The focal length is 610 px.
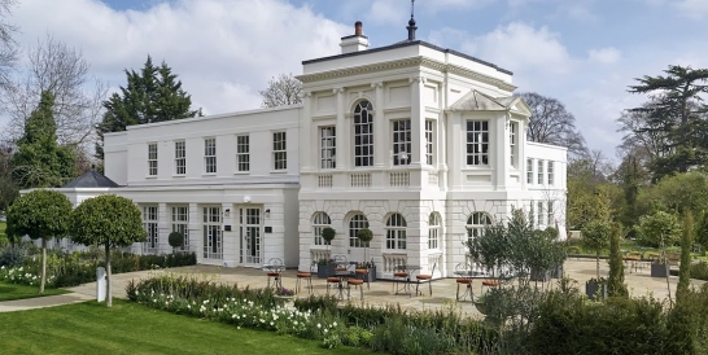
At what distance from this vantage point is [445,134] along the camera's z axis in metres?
22.2

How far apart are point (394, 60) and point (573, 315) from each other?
45.3ft

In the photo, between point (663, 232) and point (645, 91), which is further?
point (645, 91)

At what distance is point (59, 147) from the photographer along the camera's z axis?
37546 mm

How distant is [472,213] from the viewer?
2194 cm

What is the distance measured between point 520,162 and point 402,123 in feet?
15.8

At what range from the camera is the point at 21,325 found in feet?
45.9

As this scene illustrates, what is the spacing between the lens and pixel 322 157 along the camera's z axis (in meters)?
23.4

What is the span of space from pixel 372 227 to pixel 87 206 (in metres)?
9.34

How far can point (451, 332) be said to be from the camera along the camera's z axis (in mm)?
11679

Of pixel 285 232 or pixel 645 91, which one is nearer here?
pixel 285 232

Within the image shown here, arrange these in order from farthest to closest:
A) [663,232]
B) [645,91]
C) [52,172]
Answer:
[645,91], [52,172], [663,232]

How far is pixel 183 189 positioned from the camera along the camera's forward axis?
27361 millimetres

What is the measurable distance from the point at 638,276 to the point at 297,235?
12.9 metres

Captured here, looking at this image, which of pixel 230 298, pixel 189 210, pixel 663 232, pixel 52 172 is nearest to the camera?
pixel 230 298

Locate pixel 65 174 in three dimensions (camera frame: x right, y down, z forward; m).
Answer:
(-17.36, -0.19, 37.27)

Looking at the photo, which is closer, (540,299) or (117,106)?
(540,299)

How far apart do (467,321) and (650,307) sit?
4.22 metres

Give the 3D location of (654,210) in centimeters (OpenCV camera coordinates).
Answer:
(1561, 172, 3172)

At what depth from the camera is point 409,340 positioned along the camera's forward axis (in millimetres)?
11199

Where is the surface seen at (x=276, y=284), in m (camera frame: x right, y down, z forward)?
(-2.31, 3.21, 18.43)

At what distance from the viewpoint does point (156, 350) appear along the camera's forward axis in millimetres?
11759

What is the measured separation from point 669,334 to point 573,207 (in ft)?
92.8
